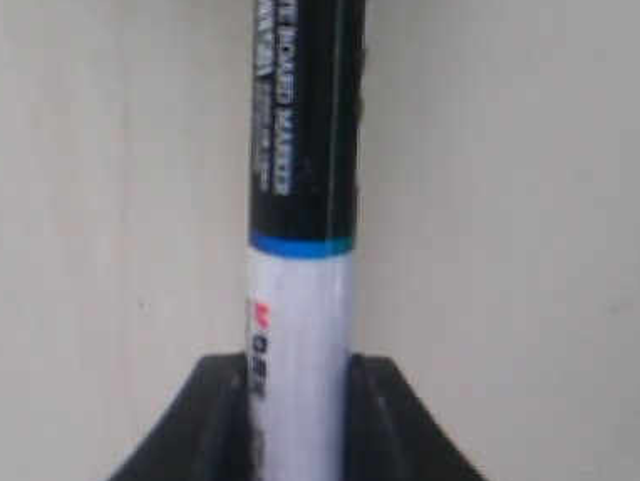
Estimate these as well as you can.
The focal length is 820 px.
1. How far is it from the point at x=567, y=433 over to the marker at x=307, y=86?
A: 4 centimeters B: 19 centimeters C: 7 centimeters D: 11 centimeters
D: 11 centimeters
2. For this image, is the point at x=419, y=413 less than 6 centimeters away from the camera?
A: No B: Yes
A: No
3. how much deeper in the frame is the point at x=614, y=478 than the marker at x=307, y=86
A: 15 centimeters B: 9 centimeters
B: 9 centimeters
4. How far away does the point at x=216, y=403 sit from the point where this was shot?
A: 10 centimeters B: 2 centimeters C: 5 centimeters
A: 10 centimeters
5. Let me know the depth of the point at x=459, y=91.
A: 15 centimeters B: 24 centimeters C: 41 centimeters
A: 15 centimeters
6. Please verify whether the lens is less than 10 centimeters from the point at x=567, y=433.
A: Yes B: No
B: No
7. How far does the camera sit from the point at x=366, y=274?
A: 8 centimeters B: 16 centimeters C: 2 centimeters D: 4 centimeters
B: 16 centimeters
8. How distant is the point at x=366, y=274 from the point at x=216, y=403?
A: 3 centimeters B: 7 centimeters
B: 7 centimeters
